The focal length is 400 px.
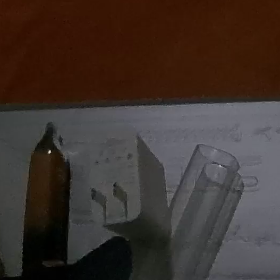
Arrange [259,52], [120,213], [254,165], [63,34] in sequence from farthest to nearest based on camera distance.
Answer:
[63,34] → [259,52] → [254,165] → [120,213]

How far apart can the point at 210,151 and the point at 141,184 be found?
7.0 centimetres

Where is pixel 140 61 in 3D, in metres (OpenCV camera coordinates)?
(-0.001, -0.066, 0.334)

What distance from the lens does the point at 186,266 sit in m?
0.24

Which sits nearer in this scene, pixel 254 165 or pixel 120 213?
pixel 120 213

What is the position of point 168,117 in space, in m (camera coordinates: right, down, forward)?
(0.020, -0.016, 0.277)

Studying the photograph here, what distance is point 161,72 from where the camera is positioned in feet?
1.06

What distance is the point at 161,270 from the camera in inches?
9.44

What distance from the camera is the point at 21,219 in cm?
28.6

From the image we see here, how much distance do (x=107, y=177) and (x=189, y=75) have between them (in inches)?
5.44

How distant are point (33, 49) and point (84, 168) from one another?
0.17 m

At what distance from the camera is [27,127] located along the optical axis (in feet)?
1.03

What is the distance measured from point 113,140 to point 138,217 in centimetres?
4.3

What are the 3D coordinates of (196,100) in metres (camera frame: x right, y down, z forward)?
(0.039, -0.028, 0.277)

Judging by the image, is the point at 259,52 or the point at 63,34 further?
the point at 63,34

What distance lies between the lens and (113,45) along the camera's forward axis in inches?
13.83

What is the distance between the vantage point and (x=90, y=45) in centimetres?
36.0

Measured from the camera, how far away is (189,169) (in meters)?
0.26

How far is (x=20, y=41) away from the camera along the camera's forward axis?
0.40m

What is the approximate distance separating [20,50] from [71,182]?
0.18 metres

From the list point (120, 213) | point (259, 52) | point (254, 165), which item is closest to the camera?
point (120, 213)

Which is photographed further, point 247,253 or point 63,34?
point 63,34

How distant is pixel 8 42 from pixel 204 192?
0.909 ft
